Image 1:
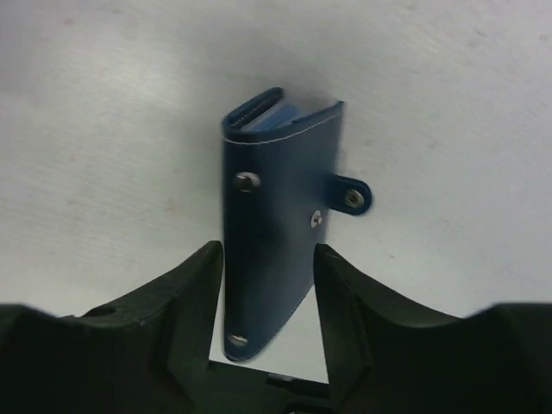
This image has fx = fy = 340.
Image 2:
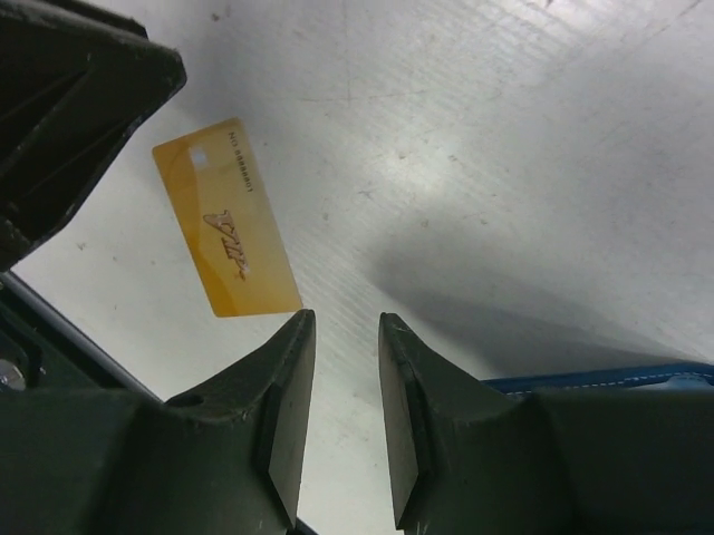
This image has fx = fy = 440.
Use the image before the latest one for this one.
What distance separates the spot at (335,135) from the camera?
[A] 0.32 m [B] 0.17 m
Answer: B
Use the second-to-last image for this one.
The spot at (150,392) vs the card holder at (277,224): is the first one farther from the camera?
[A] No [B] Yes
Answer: A
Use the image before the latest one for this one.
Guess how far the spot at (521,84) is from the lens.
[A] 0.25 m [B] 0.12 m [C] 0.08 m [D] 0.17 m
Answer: D
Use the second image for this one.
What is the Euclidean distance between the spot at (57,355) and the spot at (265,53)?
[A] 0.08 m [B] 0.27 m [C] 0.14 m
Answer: B
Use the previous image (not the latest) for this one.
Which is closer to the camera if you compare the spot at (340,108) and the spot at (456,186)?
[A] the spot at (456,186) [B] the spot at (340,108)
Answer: B
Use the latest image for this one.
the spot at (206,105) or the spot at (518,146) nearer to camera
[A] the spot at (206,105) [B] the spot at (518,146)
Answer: B
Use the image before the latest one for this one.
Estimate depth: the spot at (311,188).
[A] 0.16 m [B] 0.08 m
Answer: A
